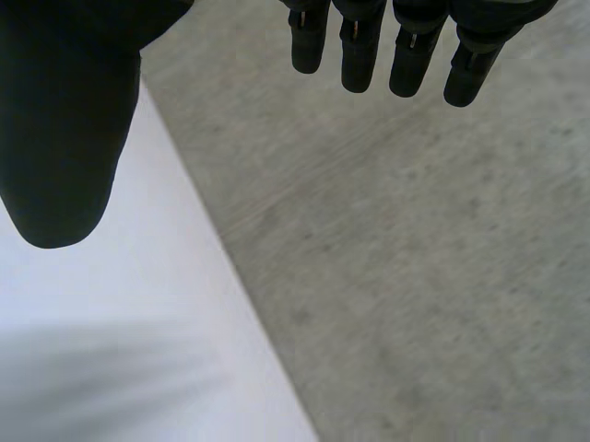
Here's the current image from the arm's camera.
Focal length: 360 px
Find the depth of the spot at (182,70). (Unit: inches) 32.7 in.
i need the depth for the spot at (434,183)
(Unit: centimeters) That's 59.5 cm.
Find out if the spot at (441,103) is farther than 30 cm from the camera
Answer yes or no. Yes.
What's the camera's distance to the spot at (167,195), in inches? Its depth is about 23.5 in.
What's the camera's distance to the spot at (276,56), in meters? Around 0.755 m.
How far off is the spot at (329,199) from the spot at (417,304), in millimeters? It comes to 226 mm.
